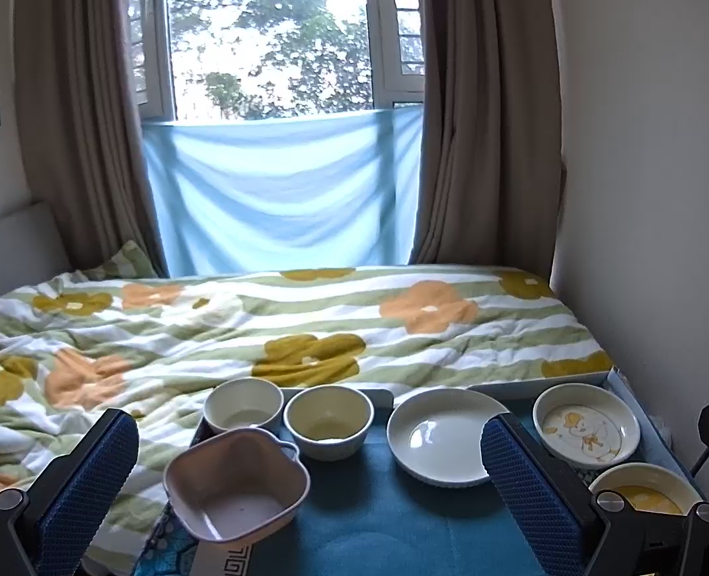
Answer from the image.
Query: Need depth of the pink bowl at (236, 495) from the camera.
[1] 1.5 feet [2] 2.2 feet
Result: [1] 1.5 feet
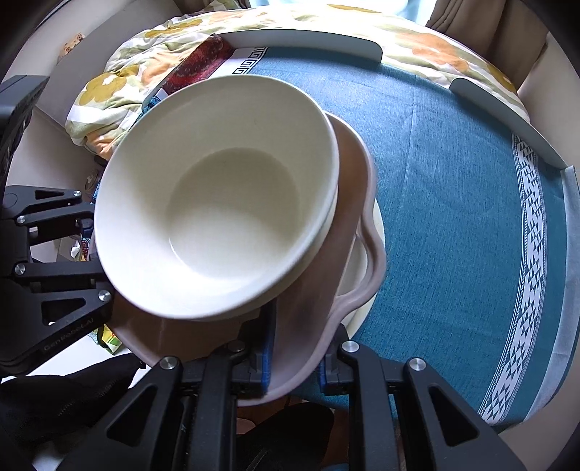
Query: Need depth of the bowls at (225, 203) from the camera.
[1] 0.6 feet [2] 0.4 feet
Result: [2] 0.4 feet
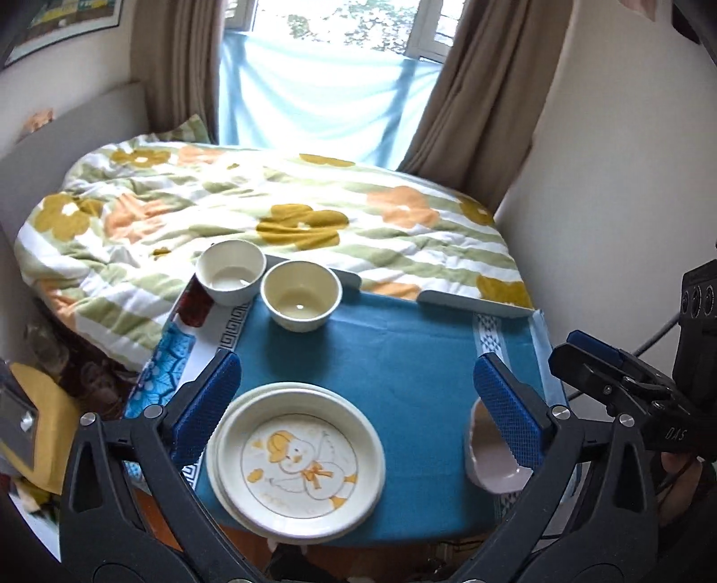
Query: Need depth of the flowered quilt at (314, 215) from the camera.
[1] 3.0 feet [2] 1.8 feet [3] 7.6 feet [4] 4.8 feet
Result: [1] 3.0 feet
